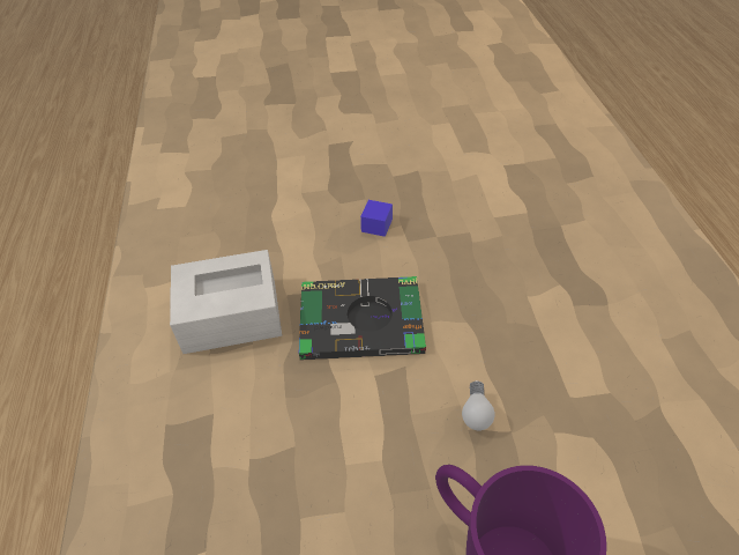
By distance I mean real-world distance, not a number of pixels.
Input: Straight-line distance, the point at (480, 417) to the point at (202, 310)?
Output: around 29.2 cm
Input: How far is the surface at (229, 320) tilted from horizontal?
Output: around 89 degrees
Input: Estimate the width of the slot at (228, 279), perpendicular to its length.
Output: around 3.0 cm
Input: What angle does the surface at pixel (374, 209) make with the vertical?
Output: around 90 degrees
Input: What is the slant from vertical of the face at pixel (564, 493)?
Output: around 2 degrees
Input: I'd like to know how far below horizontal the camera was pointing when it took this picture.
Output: around 48 degrees
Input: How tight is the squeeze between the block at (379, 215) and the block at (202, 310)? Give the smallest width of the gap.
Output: around 12.7 cm
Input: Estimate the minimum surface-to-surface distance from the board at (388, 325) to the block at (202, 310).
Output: around 2.0 cm
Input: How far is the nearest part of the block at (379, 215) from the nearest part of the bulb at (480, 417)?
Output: around 23.5 cm
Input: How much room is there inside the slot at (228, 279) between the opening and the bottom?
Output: around 1.0 cm
